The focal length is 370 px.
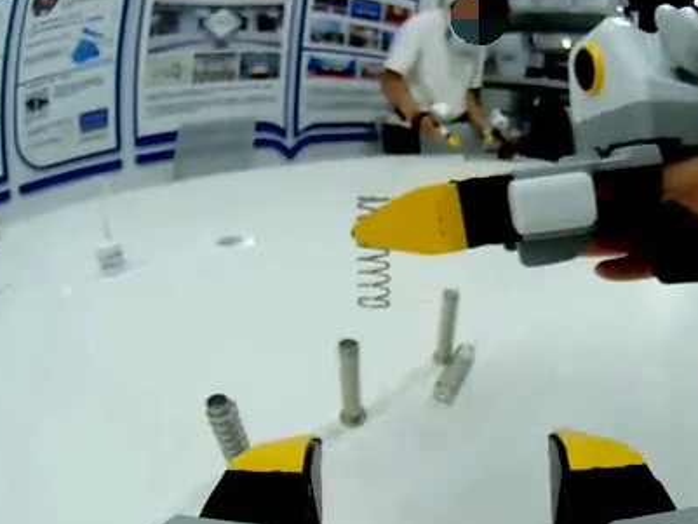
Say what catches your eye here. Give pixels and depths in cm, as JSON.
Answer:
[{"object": "loose spring", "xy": [456, 373], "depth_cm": 24.1}, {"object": "bare pin", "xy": [352, 380], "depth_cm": 20.0}]

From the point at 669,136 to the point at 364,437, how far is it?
222 mm

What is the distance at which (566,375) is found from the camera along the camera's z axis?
0.235 m

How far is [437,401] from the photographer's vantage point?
22.8 centimetres

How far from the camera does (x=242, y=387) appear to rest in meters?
0.245

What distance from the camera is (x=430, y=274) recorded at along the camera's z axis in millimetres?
409

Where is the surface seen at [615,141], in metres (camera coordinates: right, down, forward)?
(0.118, -0.057, 0.129)

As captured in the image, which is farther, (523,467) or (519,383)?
(519,383)

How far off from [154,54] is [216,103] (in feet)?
1.675

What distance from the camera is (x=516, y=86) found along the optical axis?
87.97 inches

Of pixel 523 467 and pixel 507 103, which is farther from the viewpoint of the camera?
pixel 507 103

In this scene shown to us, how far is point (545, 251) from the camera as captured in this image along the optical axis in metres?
0.135

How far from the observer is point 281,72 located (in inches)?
81.78

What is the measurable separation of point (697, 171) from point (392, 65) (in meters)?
1.472

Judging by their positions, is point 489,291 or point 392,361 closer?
point 392,361

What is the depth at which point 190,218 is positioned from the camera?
617mm

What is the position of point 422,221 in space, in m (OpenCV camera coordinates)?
(0.028, -0.015, 0.139)

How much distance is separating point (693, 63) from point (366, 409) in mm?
264
